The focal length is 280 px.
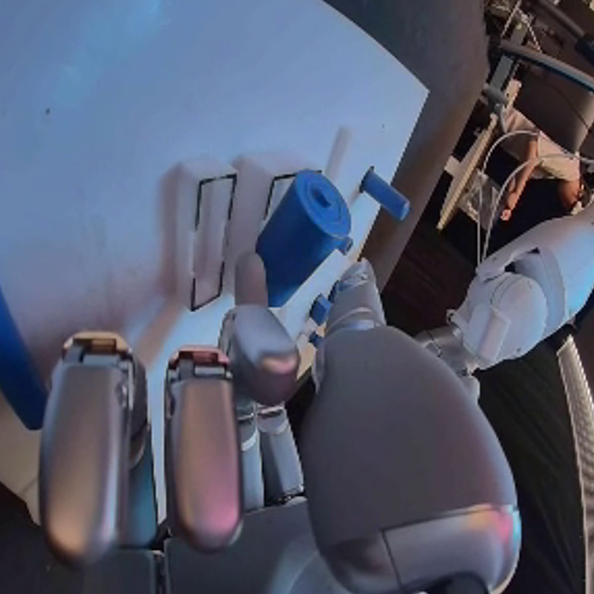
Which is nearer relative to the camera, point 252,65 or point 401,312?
point 252,65

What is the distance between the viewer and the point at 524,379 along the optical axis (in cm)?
157.9

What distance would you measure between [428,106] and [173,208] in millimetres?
307

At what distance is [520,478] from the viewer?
106.2 cm

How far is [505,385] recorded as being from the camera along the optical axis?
4.820 ft

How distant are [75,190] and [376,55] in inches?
6.83

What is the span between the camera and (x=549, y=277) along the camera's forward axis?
251 mm

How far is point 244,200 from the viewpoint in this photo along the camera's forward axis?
0.12m

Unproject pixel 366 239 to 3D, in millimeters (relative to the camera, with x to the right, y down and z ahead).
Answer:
(92, -62, 363)

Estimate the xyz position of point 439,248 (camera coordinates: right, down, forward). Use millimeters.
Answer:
(1105, -326, 2016)

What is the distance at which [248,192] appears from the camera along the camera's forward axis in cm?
11.4

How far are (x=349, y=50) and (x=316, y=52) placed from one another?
29mm

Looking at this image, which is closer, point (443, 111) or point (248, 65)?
point (248, 65)

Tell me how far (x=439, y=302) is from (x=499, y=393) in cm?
61.5

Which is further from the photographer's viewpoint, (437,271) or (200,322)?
(437,271)

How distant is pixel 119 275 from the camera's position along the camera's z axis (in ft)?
0.32

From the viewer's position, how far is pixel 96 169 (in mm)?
72

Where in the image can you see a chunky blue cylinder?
(298,235)
